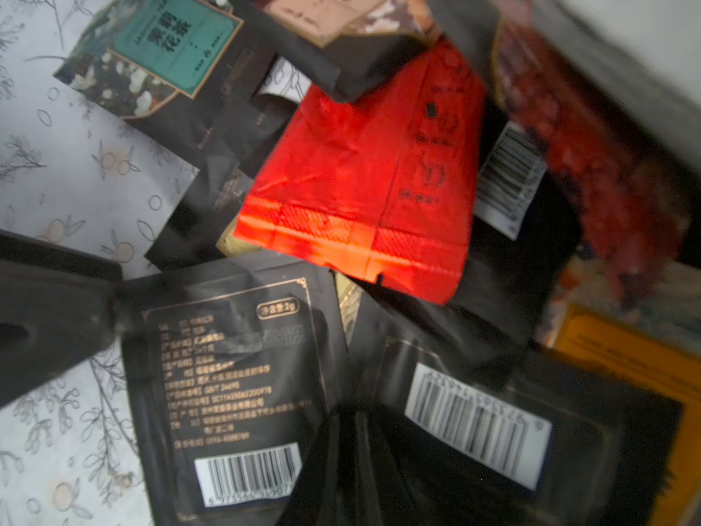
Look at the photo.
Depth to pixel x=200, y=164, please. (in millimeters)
114 mm
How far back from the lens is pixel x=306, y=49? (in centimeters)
8.2 cm
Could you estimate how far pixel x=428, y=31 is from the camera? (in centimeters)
7.8 cm
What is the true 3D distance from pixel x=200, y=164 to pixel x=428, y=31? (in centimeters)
9.0 cm
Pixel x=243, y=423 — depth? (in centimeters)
9.5 cm
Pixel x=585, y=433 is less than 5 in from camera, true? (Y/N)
Y
